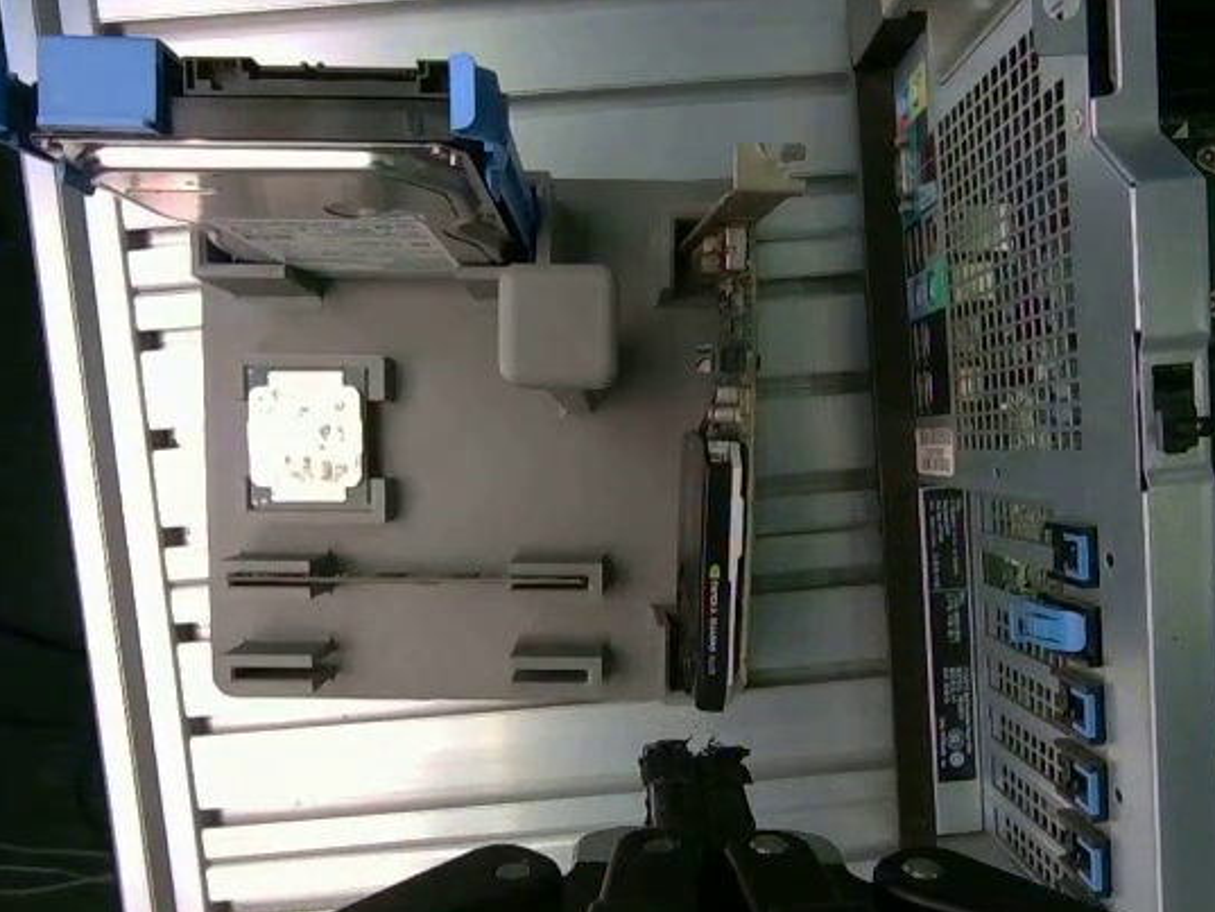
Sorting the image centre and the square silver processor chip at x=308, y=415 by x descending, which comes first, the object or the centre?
the centre

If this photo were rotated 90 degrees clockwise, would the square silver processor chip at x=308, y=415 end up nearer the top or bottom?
top

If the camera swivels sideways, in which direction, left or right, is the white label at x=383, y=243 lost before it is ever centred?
right

